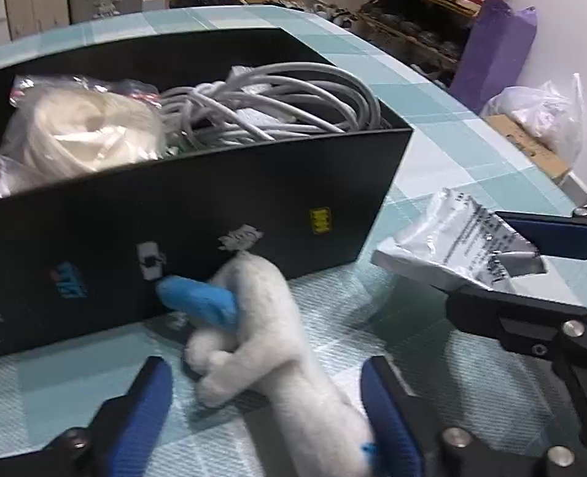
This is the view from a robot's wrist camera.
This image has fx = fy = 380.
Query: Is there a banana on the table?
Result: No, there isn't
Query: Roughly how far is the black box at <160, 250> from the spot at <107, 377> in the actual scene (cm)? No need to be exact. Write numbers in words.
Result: five centimetres
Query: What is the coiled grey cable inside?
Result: A black box
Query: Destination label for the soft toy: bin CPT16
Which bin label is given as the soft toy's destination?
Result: The soft toy should go to bin CPT16.
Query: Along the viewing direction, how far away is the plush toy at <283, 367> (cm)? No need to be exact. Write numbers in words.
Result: eleven centimetres
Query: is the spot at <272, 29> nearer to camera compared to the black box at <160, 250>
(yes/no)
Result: no
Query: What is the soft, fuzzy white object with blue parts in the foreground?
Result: A plush toy
